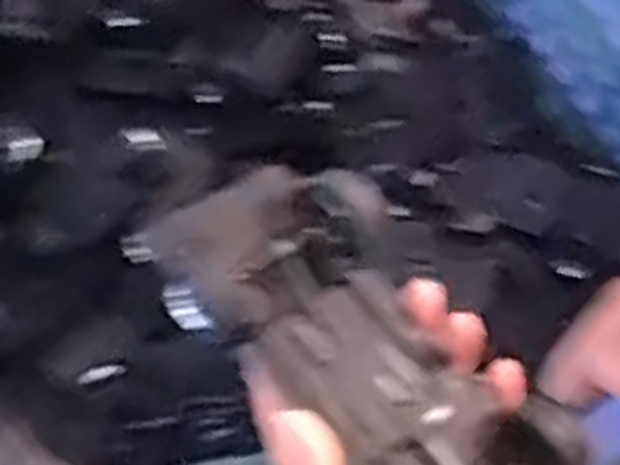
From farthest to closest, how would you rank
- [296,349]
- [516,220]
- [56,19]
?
[516,220]
[56,19]
[296,349]

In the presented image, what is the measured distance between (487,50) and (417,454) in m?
0.42

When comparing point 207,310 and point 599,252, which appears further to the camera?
point 599,252

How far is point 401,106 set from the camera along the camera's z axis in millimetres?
748

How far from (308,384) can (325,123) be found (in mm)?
338

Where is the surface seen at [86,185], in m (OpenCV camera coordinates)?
(-0.135, -0.029, 0.678)

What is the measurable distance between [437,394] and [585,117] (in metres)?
0.41

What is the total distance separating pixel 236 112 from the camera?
719 millimetres

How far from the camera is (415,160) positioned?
74.5cm

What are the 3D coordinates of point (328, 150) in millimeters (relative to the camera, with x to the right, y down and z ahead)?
(13, -57, 738)

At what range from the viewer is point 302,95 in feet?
2.41

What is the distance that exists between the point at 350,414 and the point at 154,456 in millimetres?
347

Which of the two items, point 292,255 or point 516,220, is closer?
point 292,255

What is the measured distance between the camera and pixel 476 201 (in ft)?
2.44

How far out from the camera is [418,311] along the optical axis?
449 mm

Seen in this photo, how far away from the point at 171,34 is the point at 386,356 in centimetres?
33.7

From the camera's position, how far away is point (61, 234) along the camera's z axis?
69.4 cm

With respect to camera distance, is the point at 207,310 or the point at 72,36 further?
the point at 72,36

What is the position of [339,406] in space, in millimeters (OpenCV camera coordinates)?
(12, 67, 423)

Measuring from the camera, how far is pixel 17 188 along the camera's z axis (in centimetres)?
68.9

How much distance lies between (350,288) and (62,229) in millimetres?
295

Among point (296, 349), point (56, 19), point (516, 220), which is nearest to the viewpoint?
point (296, 349)

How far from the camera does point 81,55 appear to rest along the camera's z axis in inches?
26.35
